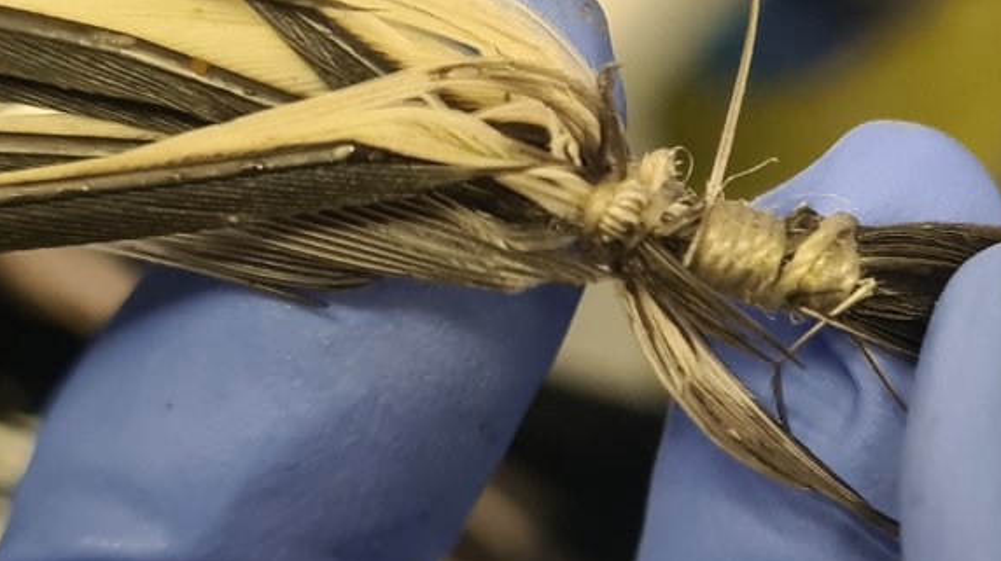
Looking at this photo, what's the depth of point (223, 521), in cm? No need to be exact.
10 centimetres
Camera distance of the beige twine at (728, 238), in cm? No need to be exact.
9 centimetres
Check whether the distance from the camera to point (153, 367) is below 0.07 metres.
No
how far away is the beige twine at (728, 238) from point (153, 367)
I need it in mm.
34 millimetres
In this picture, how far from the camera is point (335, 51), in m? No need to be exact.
0.10 metres
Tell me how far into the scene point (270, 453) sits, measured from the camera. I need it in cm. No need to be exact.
10 centimetres
